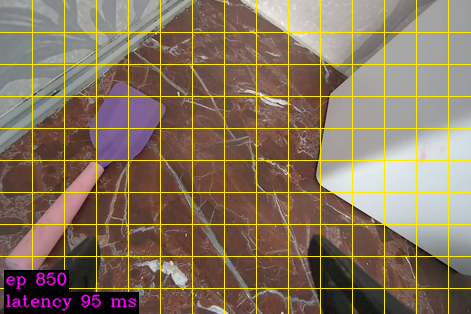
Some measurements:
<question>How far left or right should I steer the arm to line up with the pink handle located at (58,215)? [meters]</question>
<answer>left: 0.134</answer>
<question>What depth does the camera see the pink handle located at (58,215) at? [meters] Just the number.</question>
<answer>0.198</answer>
